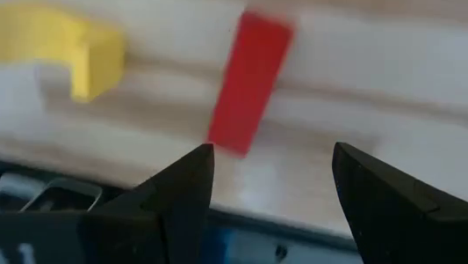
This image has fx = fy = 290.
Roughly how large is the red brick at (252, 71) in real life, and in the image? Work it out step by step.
True span ≈ 7.5 cm
Edge pixels: (227, 151), (270, 15)
Span in the image = √((270 - 227)² + (151 - 15)²) = 143 px
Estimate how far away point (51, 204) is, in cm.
19.4
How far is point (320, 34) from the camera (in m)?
0.13
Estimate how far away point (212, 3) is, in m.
0.13
